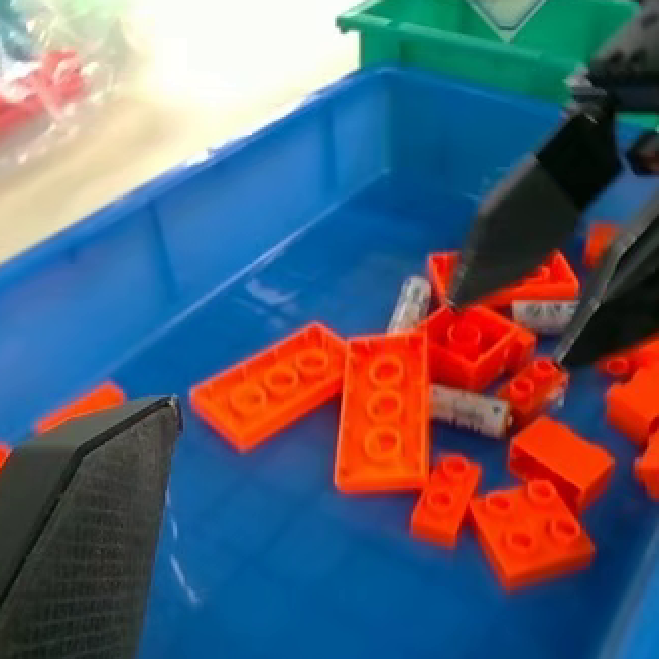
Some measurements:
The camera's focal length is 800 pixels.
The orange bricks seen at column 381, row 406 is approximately 29 mm in width.
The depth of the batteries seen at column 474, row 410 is 267 mm.
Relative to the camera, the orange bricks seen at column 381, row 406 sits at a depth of 261 mm.
